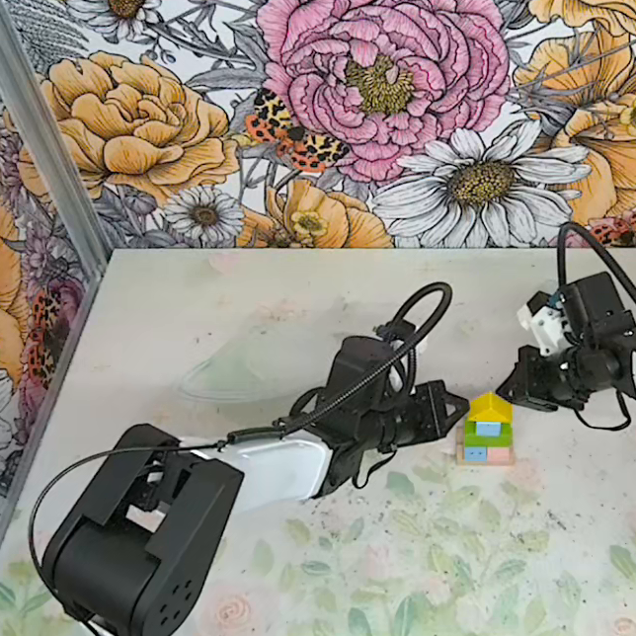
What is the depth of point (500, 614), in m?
0.867
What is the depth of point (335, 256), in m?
1.259
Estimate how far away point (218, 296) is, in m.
1.170
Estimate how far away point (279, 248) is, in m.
1.260
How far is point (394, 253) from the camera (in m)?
1.263
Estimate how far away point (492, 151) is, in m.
1.116
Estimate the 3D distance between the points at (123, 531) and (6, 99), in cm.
73.8
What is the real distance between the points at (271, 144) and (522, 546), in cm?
66.4
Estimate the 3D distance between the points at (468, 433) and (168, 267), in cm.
59.3
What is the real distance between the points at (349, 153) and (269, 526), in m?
0.545
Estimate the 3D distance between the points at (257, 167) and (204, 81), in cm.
15.4
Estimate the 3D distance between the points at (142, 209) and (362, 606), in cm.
71.3
